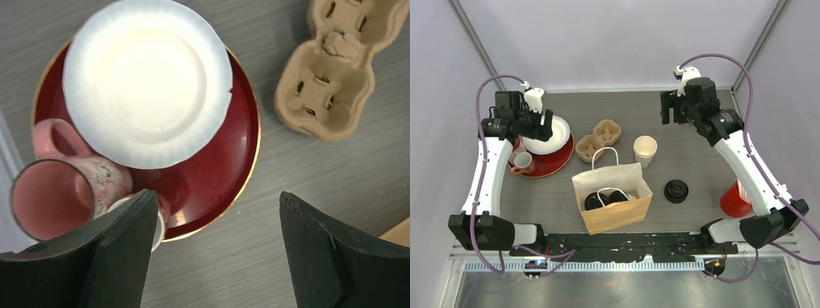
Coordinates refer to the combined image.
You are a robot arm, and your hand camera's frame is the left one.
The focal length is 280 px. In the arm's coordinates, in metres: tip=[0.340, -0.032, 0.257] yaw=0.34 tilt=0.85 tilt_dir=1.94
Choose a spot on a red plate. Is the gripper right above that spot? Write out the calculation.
Red plate: at (234, 154)
Going straight down, the gripper lands at: (224, 170)
Offset right in the picture: about 0.012 m
Offset up in the picture: about 0.022 m
Picture right, in the arm's axes = (cos(yaw), sin(yaw)) = (cos(0.34), sin(0.34)) = (0.943, 0.333)
Picture up, in the arm's axes = (-sin(yaw), cos(yaw)) = (-0.333, 0.943)
Move = offset right * picture right + offset up * picture up = 0.012 * (0.943, 0.333) + 0.022 * (-0.333, 0.943) = (0.004, 0.025) m
New position = tip + move = (0.340, -0.032) + (0.004, 0.025) = (0.344, -0.007) m
Distance to move = sqrt(0.004^2 + 0.025^2) = 0.025 m
Lined up (within 0.02 m)? 0.025 >= 0.02, so no
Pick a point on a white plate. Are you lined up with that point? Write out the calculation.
White plate: at (147, 77)
Going straight down, the gripper lands at: (224, 170)
Offset right in the picture: about -0.102 m
Offset up in the picture: about 0.123 m
Picture right, in the arm's axes = (cos(yaw), sin(yaw)) = (cos(0.34), sin(0.34)) = (0.943, 0.333)
Picture up, in the arm's axes = (-sin(yaw), cos(yaw)) = (-0.333, 0.943)
Move = offset right * picture right + offset up * picture up = -0.102 * (0.943, 0.333) + 0.123 * (-0.333, 0.943) = (-0.137, 0.082) m
New position = tip + move = (0.340, -0.032) + (-0.137, 0.082) = (0.203, 0.050) m
Distance to move = sqrt((-0.137)^2 + 0.082^2) = 0.160 m
Lined up (within 0.02 m)? 0.160 >= 0.02, so no
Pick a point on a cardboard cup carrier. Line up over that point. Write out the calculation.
Cardboard cup carrier: at (335, 63)
Going straight down, the gripper lands at: (224, 170)
Offset right in the picture: about 0.132 m
Offset up in the picture: about 0.129 m
Picture right, in the arm's axes = (cos(yaw), sin(yaw)) = (cos(0.34), sin(0.34)) = (0.943, 0.333)
Picture up, in the arm's axes = (-sin(yaw), cos(yaw)) = (-0.333, 0.943)
Move = offset right * picture right + offset up * picture up = 0.132 * (0.943, 0.333) + 0.129 * (-0.333, 0.943) = (0.082, 0.166) m
New position = tip + move = (0.340, -0.032) + (0.082, 0.166) = (0.422, 0.134) m
Distance to move = sqrt(0.082^2 + 0.166^2) = 0.185 m
Lined up already (within 0.02 m)? 0.185 >= 0.02, so no
